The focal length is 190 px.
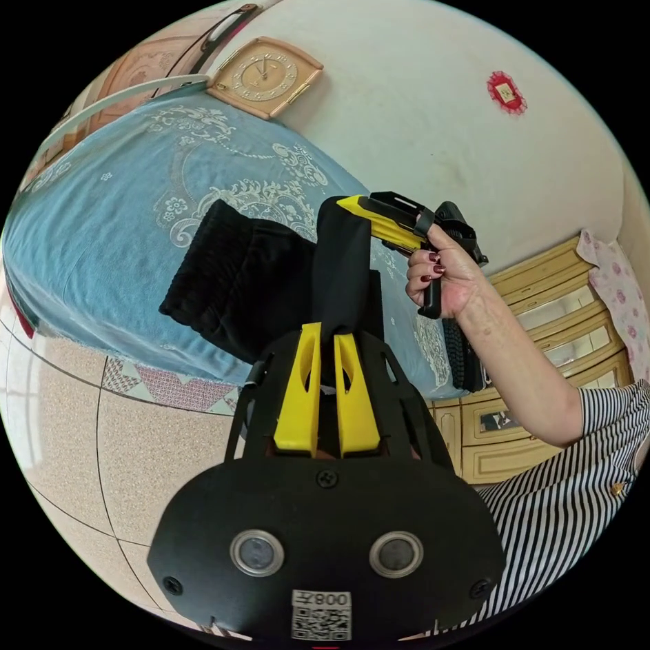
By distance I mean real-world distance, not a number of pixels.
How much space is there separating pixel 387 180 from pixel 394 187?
0.071 meters

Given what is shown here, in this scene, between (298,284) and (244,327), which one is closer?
(244,327)

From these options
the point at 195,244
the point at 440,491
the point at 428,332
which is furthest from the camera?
the point at 428,332

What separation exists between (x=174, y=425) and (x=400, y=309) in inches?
39.24

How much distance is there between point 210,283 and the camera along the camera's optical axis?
201mm

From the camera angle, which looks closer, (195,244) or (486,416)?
(195,244)

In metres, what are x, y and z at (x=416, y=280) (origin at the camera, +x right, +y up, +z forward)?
(0.116, 0.057, 0.228)

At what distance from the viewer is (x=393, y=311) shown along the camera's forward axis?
24.80 inches

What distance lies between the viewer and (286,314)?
0.966 ft

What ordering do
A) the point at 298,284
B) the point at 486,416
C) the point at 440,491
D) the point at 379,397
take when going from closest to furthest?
the point at 440,491
the point at 379,397
the point at 298,284
the point at 486,416

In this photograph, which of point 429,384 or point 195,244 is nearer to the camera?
point 195,244

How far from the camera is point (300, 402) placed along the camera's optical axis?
0.074m

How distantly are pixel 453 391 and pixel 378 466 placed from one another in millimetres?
1203

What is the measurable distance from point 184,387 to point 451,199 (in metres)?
1.771

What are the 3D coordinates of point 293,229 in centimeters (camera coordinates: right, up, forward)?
(-7.5, 22.7, 42.7)

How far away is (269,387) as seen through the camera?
80 mm

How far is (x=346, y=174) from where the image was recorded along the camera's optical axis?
84.1 cm

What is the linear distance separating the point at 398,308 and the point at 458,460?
1.712 meters

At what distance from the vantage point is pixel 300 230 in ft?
1.453

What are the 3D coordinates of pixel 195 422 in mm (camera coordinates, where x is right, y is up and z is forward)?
(-541, -395, 637)

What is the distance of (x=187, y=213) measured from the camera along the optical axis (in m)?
0.253

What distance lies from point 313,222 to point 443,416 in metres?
1.957

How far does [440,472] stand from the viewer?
0.143 ft
